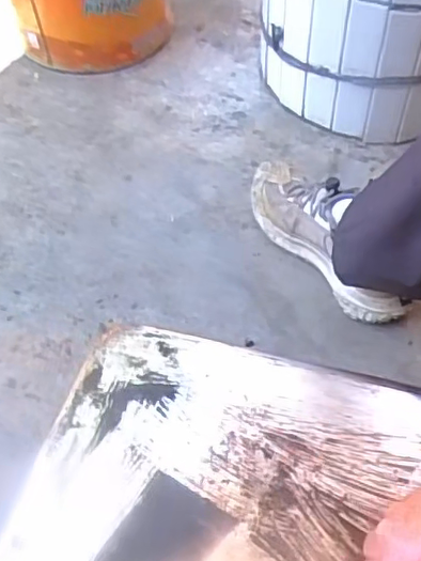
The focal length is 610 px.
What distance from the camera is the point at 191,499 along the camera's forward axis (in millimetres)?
485

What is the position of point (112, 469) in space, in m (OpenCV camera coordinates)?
(-0.080, 0.161, 0.507)

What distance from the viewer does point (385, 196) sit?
64.6 centimetres

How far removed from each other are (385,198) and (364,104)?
349 millimetres

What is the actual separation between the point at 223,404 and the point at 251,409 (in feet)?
0.083

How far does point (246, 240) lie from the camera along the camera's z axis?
89.0cm

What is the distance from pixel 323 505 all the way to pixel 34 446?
37.1 centimetres

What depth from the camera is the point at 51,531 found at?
18.77 inches

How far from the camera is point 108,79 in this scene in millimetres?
1146

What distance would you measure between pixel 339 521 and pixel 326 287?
39.8cm

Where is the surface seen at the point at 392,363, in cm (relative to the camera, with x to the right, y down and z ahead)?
(23.1, 10.8, 74.1)

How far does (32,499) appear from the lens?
494 mm

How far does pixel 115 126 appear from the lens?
41.60 inches

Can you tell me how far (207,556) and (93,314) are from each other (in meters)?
0.424

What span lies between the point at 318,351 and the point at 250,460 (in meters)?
0.275

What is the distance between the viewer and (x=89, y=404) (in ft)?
1.807

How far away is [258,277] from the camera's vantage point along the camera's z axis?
0.849 m

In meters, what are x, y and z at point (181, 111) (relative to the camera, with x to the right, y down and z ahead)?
(-0.042, -0.272, 1.079)
